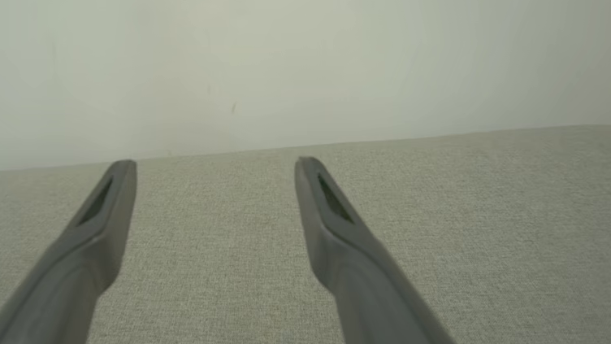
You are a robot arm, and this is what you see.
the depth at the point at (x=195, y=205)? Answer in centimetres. 35.4cm.
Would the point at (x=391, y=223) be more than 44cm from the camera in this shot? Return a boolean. False
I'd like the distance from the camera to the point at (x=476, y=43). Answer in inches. 22.0in.
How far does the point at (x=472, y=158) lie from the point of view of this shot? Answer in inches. 16.1in.
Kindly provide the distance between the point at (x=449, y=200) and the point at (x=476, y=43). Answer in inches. 12.0in.
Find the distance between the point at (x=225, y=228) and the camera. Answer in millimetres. 321mm.
